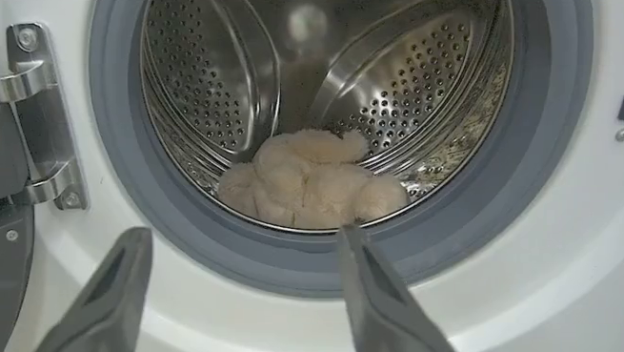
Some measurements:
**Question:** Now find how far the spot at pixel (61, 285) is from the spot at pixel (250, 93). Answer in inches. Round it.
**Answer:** roughly 15 in

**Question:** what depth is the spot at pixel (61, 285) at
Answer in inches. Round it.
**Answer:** roughly 15 in

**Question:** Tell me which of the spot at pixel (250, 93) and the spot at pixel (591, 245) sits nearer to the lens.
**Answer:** the spot at pixel (591, 245)

